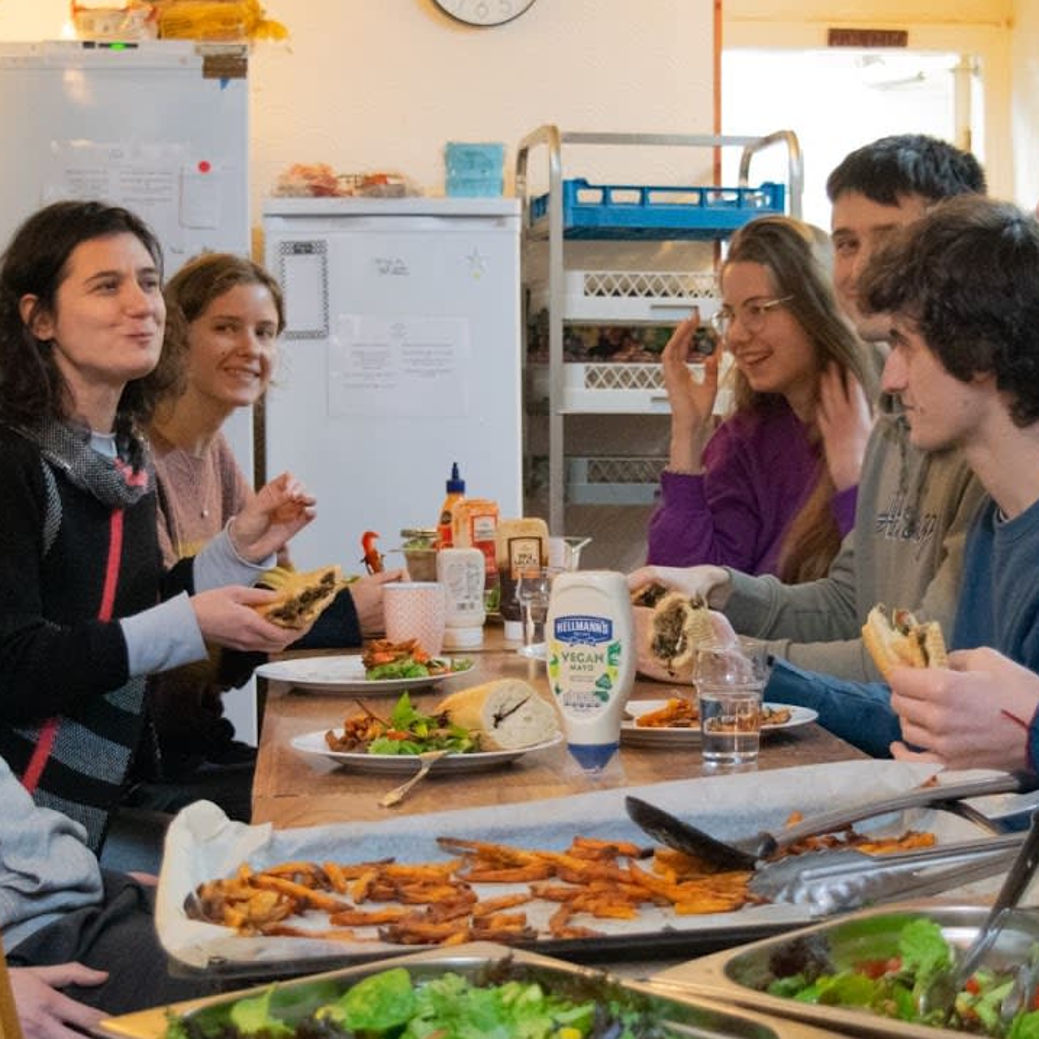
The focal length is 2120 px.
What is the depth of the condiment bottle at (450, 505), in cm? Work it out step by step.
Endpoints: (459, 462), (440, 549)
Physical size: about 13.8 cm
Apparent size = sqrt((459 - 440)^2 + (549 - 462)^2) = 89 px
Depth = focal length * physical size / apparent size = 2120 * 13.8 / 89 = 328.7 cm
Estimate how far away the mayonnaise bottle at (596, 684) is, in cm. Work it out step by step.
Endpoints: (590, 570), (590, 772)
Physical size: about 20.3 cm
Apparent size = 772 - 570 = 202 px
Depth = focal length * physical size / apparent size = 2120 * 20.3 / 202 = 213.0 cm
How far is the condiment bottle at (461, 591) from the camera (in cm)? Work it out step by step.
Endpoints: (462, 546), (462, 649)
Physical size: about 15.1 cm
Apparent size = 649 - 546 = 103 px
Depth = focal length * physical size / apparent size = 2120 * 15.1 / 103 = 310.8 cm
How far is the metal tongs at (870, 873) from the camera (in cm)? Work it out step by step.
Endpoints: (752, 892), (1019, 854)
Physical size: about 18.8 cm
Apparent size = sqrt((1019 - 752)^2 + (892 - 854)^2) = 270 px
Depth = focal length * physical size / apparent size = 2120 * 18.8 / 270 = 147.6 cm
